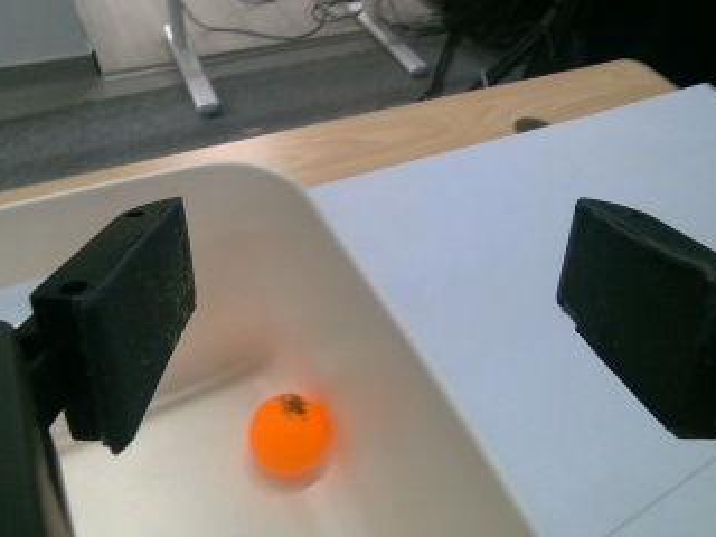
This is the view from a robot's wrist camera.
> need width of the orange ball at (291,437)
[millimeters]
42 mm
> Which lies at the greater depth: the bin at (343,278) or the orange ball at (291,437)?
the orange ball
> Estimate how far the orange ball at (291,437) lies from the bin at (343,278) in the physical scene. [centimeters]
10.5 cm
